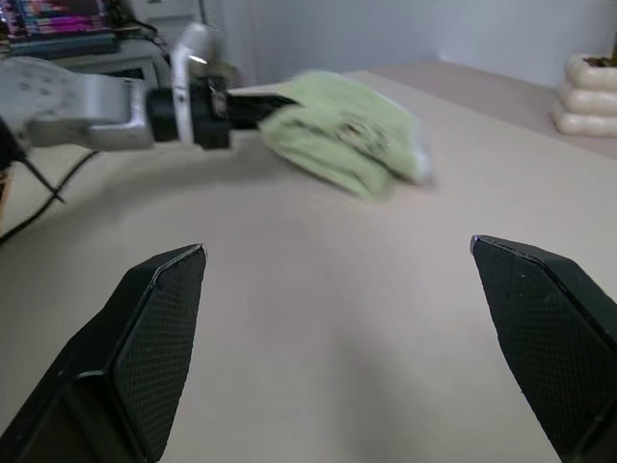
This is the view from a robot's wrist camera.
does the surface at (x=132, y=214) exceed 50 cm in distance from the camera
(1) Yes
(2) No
(2) No
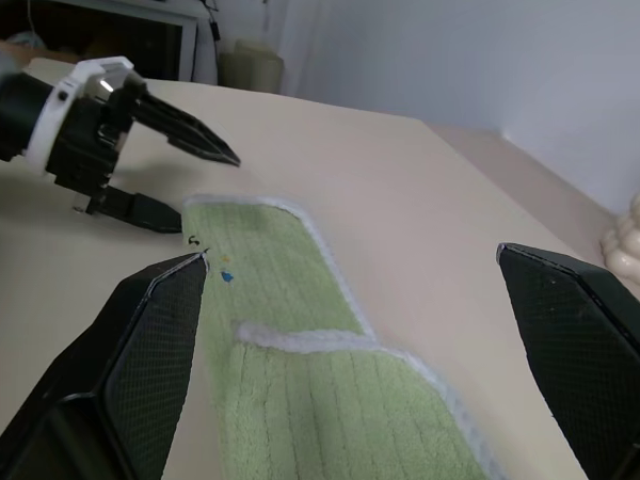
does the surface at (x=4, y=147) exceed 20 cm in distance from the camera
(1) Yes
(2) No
(1) Yes
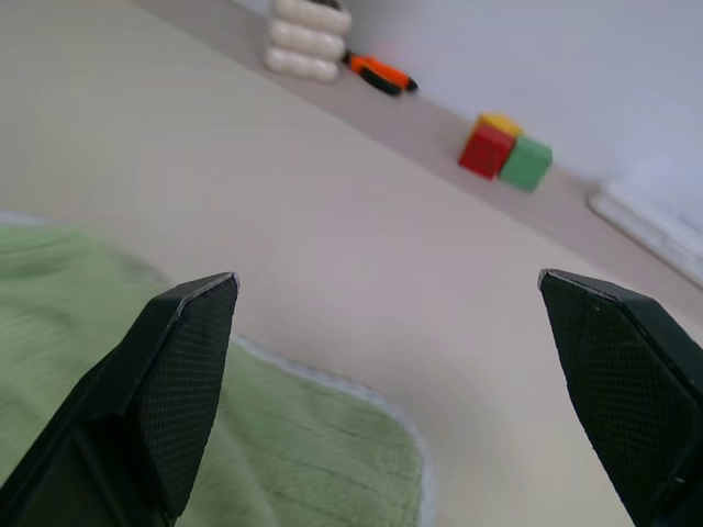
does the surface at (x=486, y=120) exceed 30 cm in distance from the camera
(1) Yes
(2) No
(1) Yes
